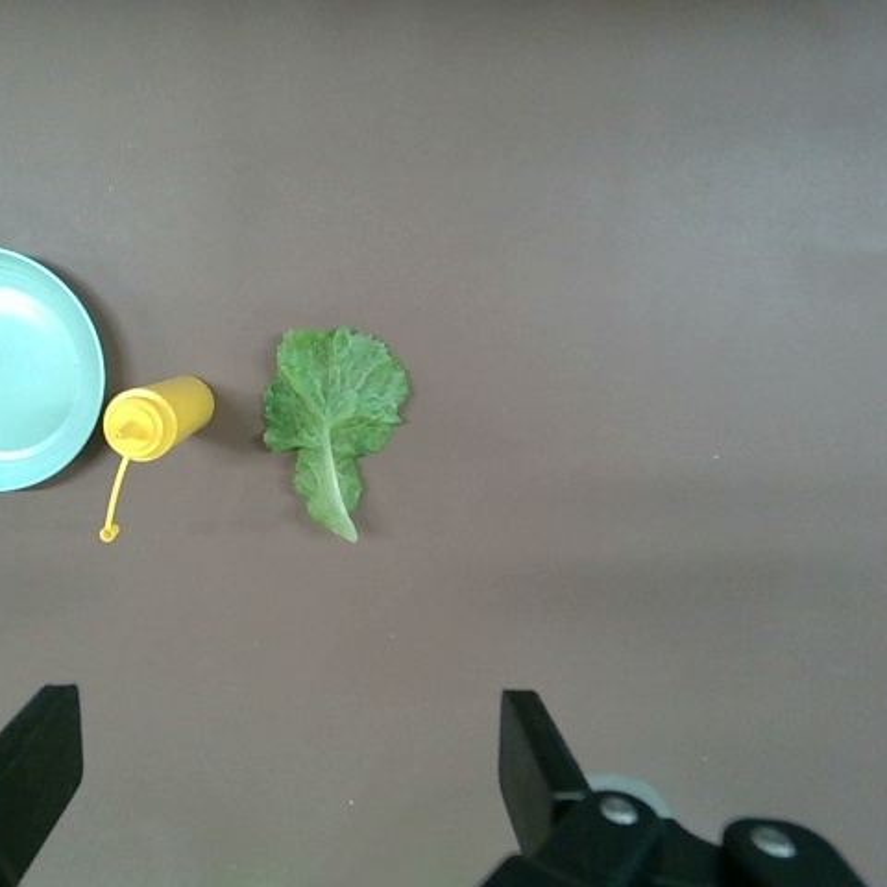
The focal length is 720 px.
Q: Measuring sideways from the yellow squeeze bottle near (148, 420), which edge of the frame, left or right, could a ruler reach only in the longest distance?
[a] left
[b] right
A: [b] right
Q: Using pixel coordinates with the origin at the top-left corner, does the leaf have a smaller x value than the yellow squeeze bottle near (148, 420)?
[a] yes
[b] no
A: [b] no
